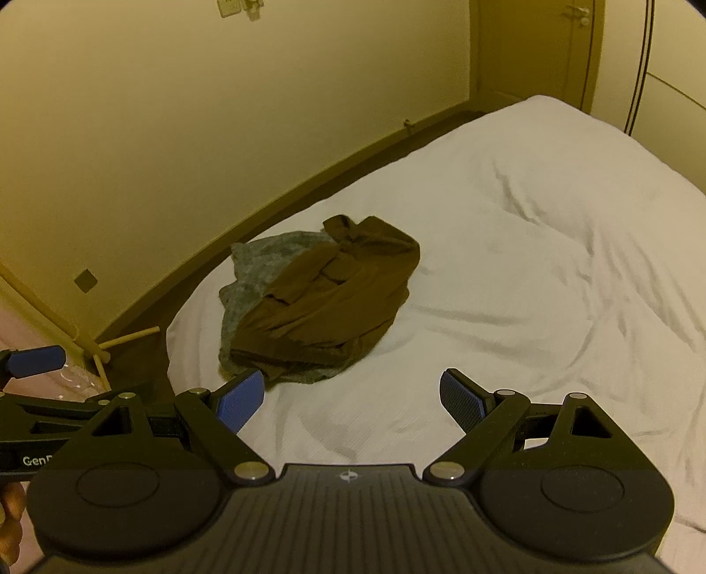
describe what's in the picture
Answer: A wrist-camera view of a bedroom, with a black gripper in front of a bed with white bedding and a crumpled pile of brown and grey clothes on it.
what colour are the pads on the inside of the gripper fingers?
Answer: dark blue
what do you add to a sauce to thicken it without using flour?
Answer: a cornstarch slurry
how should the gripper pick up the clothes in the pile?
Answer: Pinch a raised fold of the top garment and lift slowly so it doesn't drag the one underneath.
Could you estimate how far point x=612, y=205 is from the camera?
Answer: The depth is 552 millimeters.
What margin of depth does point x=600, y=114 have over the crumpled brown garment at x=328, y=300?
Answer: Looks like 937 millimeters.
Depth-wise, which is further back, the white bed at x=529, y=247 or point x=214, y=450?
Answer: Looks like the white bed at x=529, y=247.
